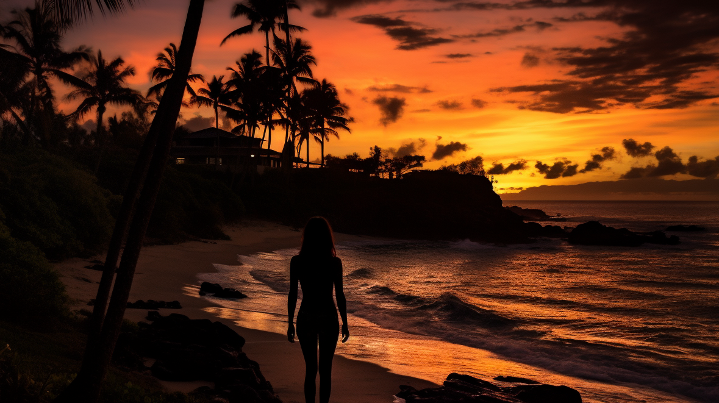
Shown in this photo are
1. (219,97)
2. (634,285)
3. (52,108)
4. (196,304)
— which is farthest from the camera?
(219,97)

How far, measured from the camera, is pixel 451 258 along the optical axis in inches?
1367

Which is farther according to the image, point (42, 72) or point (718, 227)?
point (718, 227)

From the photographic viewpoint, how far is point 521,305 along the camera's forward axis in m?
17.8

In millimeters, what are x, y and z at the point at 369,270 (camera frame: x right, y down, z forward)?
(510, 3400, 26151)

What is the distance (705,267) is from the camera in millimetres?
29800

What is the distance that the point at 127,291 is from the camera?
510 centimetres

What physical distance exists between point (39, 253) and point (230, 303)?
508cm

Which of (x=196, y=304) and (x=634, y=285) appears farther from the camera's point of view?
(x=634, y=285)

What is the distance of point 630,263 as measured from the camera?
32568 mm

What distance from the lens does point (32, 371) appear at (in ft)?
18.5

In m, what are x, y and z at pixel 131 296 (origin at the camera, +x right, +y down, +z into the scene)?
(-5.65, 2.36, 13.11)

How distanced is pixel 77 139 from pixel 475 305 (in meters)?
60.1

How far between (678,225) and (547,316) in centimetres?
6447

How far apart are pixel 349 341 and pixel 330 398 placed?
398 centimetres

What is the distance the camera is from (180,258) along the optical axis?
22.6m

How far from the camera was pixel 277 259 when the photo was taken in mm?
27528

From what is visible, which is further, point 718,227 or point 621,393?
point 718,227

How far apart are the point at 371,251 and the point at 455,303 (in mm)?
21042

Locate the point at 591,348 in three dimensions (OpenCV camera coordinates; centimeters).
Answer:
(521, 330, 1195)

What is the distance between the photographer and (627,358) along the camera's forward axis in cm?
1115

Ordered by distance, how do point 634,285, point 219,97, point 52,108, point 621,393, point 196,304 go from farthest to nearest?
point 219,97 > point 52,108 > point 634,285 > point 196,304 > point 621,393

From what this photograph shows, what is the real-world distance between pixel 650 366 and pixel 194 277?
14.0 meters
